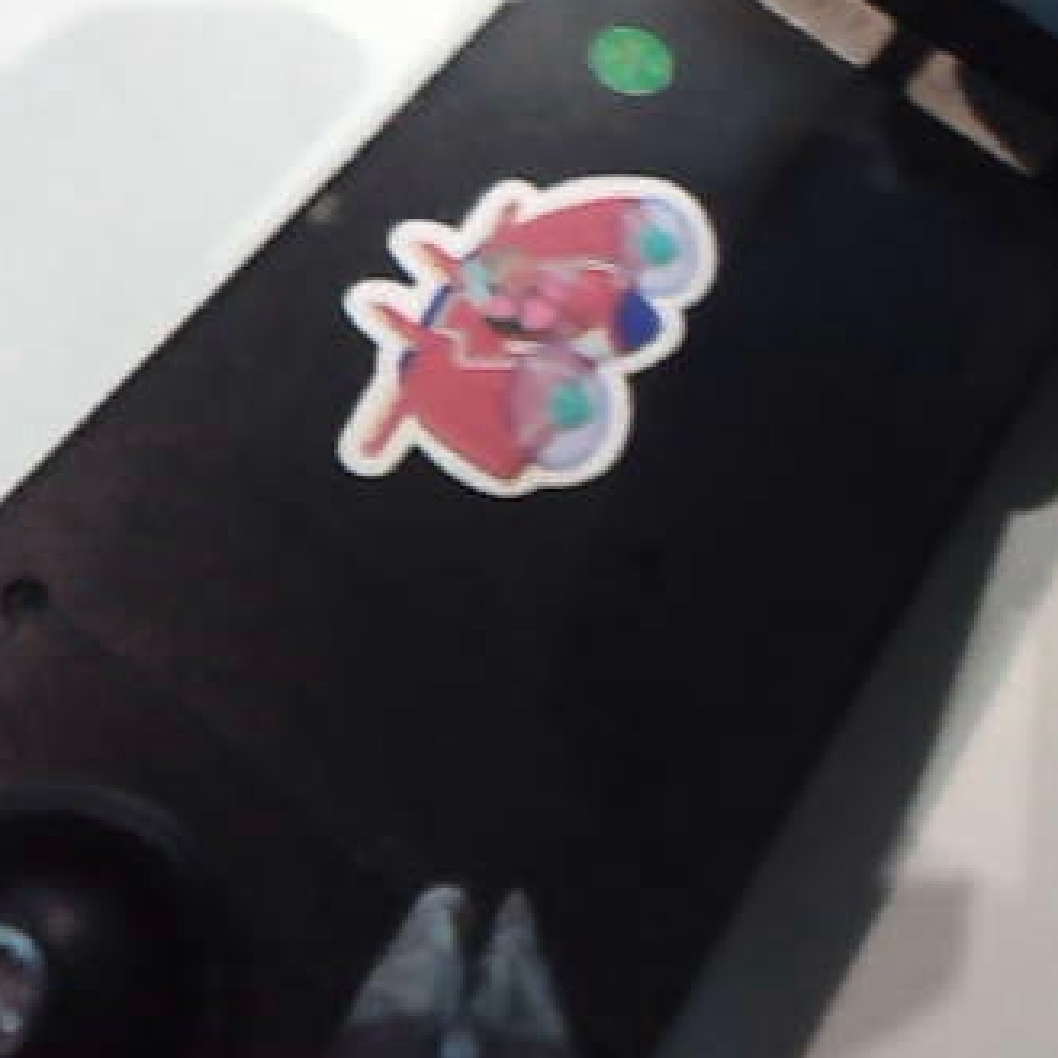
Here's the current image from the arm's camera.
For my lab report, what is the width of the cartoon sticker? (Unit: inches) Number only.
=> 1.4
Please tell me the depth of the remote control as seen from the camera. (Unit: inches) Number only.
=> 6.1
What depth does the camera see the cartoon sticker at? (Unit: inches) Number only.
=> 6.3
